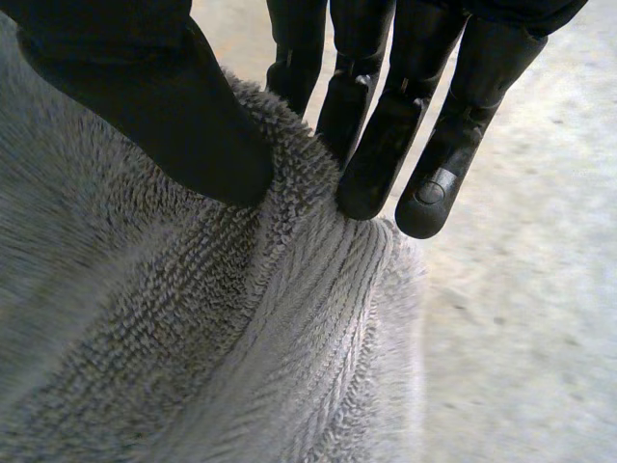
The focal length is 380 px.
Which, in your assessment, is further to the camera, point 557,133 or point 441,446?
point 557,133

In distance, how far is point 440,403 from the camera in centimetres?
55.7

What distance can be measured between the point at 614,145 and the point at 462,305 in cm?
40.6

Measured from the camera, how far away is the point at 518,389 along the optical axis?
557mm

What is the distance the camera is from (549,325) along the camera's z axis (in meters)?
0.581

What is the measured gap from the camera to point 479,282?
608mm

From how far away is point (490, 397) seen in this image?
0.555m

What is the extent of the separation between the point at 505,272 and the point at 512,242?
53mm

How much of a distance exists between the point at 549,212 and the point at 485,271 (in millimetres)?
156

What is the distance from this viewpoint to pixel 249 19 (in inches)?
31.29

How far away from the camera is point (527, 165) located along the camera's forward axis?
664 millimetres

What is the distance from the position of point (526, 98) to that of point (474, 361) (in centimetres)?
49.1

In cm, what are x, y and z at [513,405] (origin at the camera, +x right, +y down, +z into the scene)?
(30.5, 25.9, 55.0)

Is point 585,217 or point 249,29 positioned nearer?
point 585,217

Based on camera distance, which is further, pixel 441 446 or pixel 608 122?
pixel 608 122

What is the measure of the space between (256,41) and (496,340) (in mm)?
707

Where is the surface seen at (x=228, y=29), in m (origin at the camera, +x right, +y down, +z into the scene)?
(-0.159, -0.416, 0.789)

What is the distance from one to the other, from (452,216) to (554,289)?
19.3 cm

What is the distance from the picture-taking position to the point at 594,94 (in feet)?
2.296

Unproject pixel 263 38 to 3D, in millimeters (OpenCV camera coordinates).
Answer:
(-85, -392, 778)

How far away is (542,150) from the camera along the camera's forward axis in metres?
0.671
